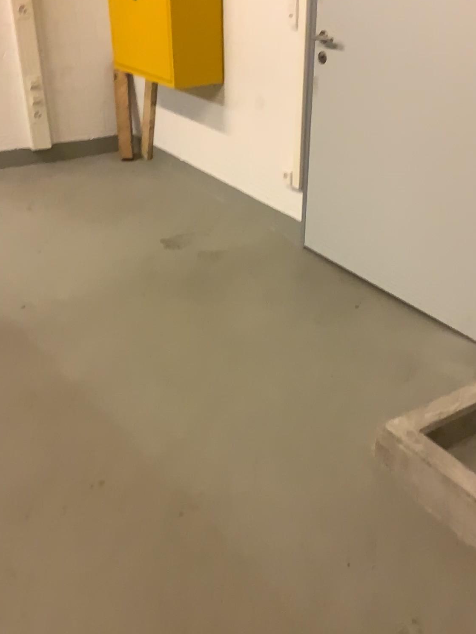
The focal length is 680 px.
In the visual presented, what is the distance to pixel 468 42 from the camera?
2.26 m

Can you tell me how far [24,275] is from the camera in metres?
3.25

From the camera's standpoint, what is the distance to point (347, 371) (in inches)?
99.4

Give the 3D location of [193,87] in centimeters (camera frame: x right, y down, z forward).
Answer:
(-24, -125, 365)

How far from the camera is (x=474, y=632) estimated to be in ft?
5.21

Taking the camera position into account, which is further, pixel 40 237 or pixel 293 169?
pixel 40 237

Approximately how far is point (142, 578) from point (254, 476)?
46 cm

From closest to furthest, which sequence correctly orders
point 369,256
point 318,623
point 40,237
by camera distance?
point 318,623 < point 369,256 < point 40,237

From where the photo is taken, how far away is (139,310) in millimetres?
2937

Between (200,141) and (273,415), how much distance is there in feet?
7.53

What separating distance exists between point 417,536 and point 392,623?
0.94 feet

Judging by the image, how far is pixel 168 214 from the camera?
3.89 m

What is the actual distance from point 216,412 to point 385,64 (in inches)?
58.8

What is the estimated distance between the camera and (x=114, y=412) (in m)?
2.32

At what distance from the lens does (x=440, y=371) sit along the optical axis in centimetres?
252

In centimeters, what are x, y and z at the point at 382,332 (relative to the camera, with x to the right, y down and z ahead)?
(59, 6, 277)

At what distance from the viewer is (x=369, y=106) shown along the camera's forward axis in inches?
109

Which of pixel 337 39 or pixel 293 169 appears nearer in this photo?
pixel 337 39

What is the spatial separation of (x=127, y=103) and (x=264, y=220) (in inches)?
60.1

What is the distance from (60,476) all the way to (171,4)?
249cm

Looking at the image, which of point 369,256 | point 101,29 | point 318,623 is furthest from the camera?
point 101,29

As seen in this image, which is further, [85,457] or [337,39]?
[337,39]

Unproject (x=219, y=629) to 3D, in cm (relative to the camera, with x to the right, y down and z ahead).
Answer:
(-4, 72, 160)
